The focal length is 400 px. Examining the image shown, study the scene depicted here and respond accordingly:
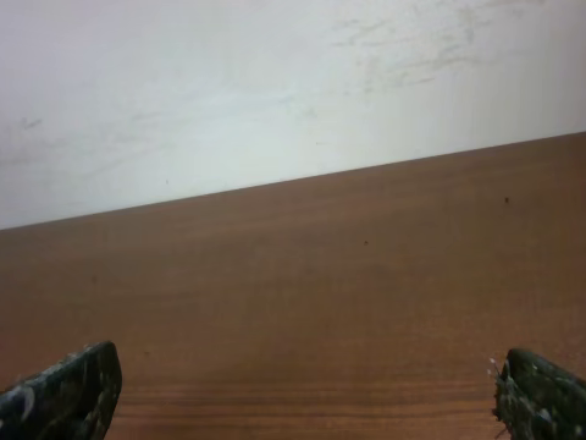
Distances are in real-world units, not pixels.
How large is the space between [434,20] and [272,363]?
46.2 cm

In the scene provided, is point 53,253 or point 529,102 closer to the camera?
point 529,102

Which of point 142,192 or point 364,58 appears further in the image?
point 142,192

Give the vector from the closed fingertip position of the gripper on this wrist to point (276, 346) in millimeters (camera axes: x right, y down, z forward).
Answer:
(-18, 73, 244)

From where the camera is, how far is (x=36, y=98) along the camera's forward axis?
0.634 meters

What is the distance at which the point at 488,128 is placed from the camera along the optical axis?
1.857 ft

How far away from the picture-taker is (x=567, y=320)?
11.14 inches

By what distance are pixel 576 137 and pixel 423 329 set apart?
0.415 meters

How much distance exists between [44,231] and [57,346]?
14.71 inches

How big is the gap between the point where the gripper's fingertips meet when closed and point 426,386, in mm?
211

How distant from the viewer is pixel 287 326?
35.6cm

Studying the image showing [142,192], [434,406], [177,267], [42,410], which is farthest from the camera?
[142,192]

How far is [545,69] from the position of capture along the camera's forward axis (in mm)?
514

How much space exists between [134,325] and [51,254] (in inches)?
11.60

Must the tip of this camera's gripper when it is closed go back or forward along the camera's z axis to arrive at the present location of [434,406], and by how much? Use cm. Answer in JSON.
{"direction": "forward", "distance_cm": 16.1}

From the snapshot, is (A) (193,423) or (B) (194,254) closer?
(A) (193,423)

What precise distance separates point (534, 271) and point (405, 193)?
0.204 m

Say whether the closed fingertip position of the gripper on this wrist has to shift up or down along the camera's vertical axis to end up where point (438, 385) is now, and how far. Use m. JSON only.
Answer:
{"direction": "down", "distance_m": 0.080}

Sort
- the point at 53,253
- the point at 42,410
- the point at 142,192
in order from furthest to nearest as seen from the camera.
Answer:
the point at 142,192 → the point at 53,253 → the point at 42,410

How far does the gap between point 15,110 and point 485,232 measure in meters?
0.712

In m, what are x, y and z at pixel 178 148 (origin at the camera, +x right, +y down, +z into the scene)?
(-0.182, -0.115, 0.647)

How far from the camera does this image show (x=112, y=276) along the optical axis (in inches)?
20.24

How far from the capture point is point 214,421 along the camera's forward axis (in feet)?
0.952

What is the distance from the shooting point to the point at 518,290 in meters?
0.321

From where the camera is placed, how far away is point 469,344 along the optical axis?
28.9cm

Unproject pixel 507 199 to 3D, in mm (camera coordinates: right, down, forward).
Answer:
(247, -23, 441)

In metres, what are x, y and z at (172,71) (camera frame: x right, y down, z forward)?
(-0.174, -0.216, 0.585)
